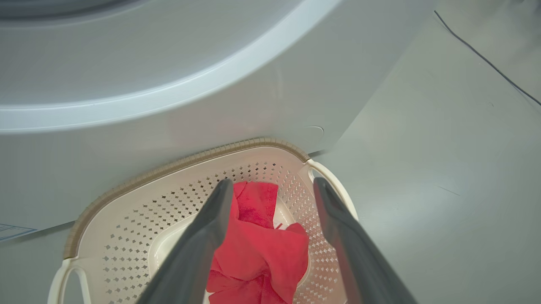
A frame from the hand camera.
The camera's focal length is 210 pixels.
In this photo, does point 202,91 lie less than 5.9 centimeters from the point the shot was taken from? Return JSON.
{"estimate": false}

